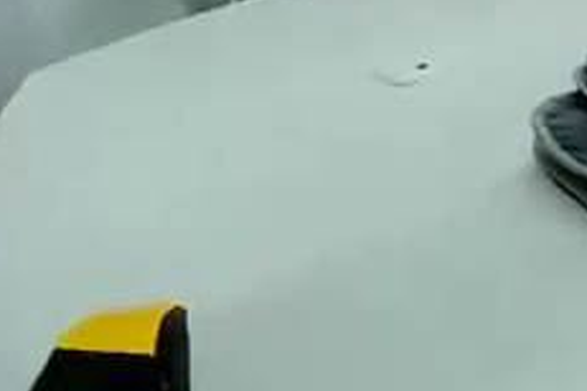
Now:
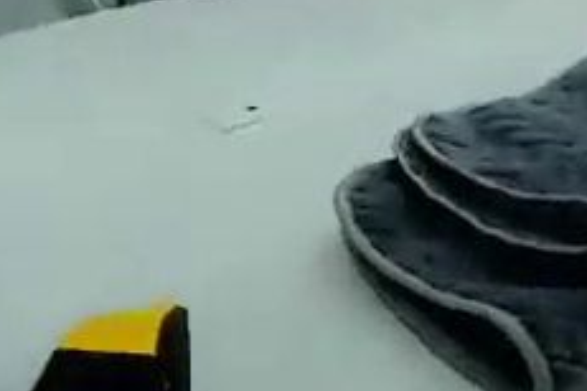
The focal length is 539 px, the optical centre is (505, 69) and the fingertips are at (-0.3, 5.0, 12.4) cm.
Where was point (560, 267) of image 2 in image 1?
out of view
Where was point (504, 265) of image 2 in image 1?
out of view
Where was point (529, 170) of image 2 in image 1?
out of view
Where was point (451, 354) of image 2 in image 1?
out of view
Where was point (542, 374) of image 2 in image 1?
out of view
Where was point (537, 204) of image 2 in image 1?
out of view
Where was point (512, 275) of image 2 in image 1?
out of view
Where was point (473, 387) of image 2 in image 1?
out of view
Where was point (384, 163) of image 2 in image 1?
[569, 94]
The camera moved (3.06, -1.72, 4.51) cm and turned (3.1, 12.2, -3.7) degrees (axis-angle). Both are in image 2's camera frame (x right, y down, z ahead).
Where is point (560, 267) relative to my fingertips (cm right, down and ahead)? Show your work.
Same point in image 1: out of view, so can't triangulate
Depth by eye ≈ 19.7 cm
Right of the camera ≈ 2.1 cm
Down from the camera ≈ 7.7 cm
Offset = (right, down, depth) − fingertips = (2.1, 7.7, 19.7) − (-0.3, 5.0, 12.4) = (2.4, 2.7, 7.3) cm
Between the fingers? no
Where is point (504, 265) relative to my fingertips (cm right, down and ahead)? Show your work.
Same point in image 1: out of view, so can't triangulate
Depth by eye ≈ 20.5 cm
Right of the camera ≈ -0.1 cm
Down from the camera ≈ 7.8 cm
Offset = (right, down, depth) − fingertips = (-0.1, 7.8, 20.5) − (-0.3, 5.0, 12.4) = (0.2, 2.8, 8.1) cm
Between the fingers? no
